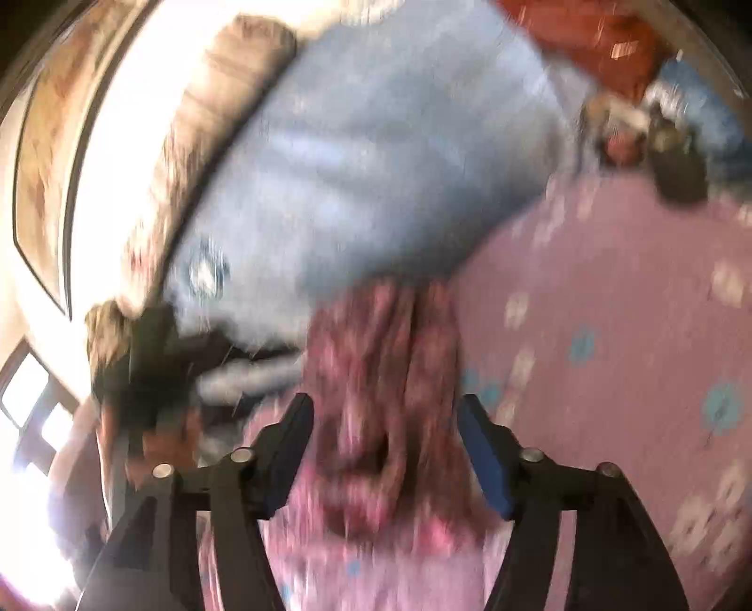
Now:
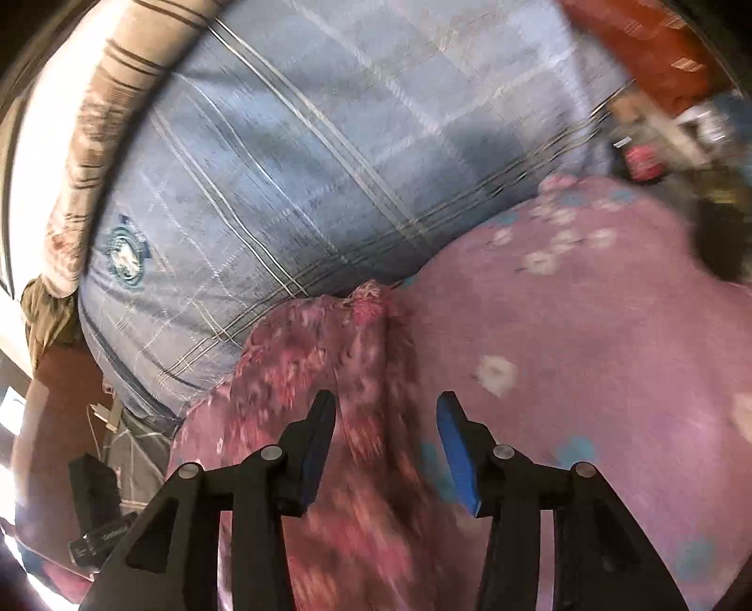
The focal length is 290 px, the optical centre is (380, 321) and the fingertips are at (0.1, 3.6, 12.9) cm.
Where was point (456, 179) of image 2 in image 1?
[476, 195]
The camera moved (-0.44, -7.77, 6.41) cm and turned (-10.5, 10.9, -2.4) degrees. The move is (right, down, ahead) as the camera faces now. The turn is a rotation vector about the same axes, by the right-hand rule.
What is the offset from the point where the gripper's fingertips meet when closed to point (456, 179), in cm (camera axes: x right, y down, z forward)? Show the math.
Match in image 1: (476, 195)
Lens distortion: significant, but it mostly cancels in the depth
With the camera's turn undone = (476, 195) rotated by (10.5, -10.9, 2.4) degrees = (431, 137)
Shift in y = 137 - 179 = -42 px
Pixels from centre = 137 - 321 = -184 px
Depth = (focal length * move down - pixels from centre * move ahead) / shift = (290 * (-7.77) - (-184) * 6.41) / (-42) = (-2253.3 - (-1179.44)) / (-42) = -1073.86 / (-42) = 25.6 cm
Right of the camera ≈ 7.5 cm
Down from the camera ≈ -14.1 cm
From the fingertips = (right, down, depth) - fingertips = (7.5, -14.1, 25.6) - (0.1, 3.6, 12.9) = (7.4, -17.7, 12.7) cm
Between the fingers? no
